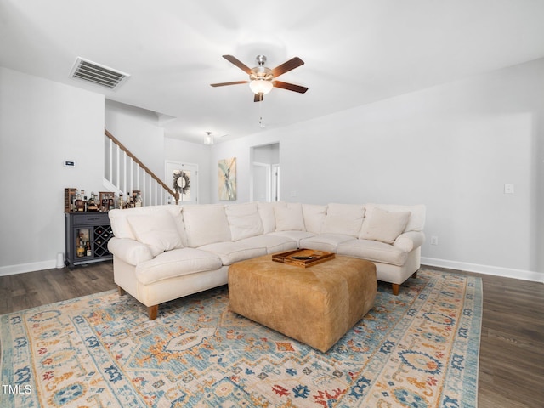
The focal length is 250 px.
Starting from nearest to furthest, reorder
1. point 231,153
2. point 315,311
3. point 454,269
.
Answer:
point 315,311 < point 454,269 < point 231,153

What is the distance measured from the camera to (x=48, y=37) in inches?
102

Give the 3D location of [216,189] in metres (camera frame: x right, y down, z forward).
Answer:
(-1.67, -0.45, 7.56)

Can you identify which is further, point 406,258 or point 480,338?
point 406,258

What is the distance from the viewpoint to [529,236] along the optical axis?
3059mm

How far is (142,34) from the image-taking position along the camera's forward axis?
2504 mm

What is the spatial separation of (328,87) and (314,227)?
2095 millimetres

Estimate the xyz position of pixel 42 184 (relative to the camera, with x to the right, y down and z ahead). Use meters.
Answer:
(-3.22, -0.28, 3.53)

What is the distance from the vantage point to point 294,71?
3.24 m

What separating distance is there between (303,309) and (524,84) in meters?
3.88

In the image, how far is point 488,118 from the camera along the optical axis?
3301 millimetres

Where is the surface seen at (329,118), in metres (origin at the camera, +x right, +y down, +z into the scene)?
(1.12, -1.66, 4.92)

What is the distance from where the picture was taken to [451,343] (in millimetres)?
1698

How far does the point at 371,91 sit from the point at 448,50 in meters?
1.15

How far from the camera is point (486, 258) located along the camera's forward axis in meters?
3.33

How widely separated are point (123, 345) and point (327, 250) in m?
2.16

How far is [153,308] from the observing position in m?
2.03

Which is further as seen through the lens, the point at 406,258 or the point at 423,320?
the point at 406,258

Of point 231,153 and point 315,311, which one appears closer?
point 315,311

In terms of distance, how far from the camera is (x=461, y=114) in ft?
11.4

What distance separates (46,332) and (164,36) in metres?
2.76

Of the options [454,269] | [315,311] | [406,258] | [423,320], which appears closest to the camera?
[315,311]

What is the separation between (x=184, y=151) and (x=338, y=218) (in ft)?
17.4
